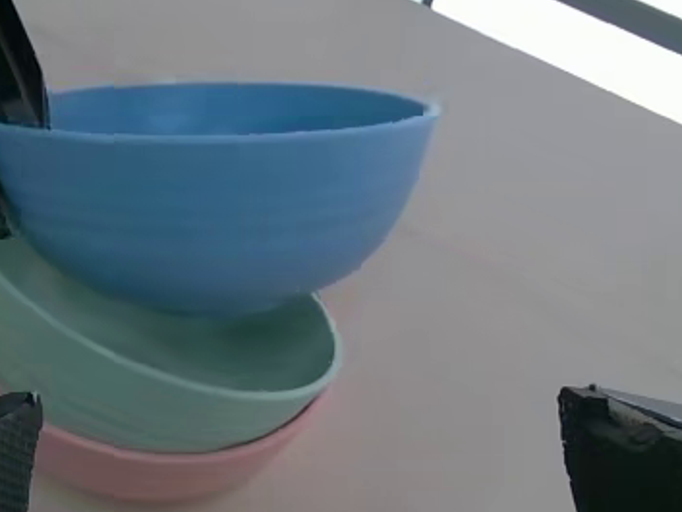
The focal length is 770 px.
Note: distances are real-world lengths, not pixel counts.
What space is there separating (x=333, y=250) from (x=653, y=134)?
585 mm

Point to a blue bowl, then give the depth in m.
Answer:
(199,198), 0.191 m

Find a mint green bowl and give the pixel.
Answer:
(143, 366)

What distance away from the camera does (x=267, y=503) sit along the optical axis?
0.27 metres

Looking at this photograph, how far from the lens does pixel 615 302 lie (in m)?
0.46

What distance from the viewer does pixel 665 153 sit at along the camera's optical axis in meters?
0.69

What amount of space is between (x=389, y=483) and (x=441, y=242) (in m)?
0.19

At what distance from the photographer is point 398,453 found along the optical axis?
12.24 inches

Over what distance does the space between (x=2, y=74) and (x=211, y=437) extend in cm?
12.6

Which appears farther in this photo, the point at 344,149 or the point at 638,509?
the point at 344,149

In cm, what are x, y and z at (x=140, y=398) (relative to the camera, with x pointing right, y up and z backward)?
(-5.4, -3.9, -20.0)

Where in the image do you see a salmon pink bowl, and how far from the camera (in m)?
(124, 470), 0.214 m

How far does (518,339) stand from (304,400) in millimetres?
202

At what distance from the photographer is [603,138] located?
2.196 ft

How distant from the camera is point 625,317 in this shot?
45.3cm

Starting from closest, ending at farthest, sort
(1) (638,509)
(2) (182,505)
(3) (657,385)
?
1. (1) (638,509)
2. (2) (182,505)
3. (3) (657,385)

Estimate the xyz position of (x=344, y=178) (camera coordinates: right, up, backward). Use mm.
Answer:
(1, 20, -203)

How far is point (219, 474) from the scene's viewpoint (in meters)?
0.23

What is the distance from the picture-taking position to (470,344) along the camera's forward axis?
0.38 meters
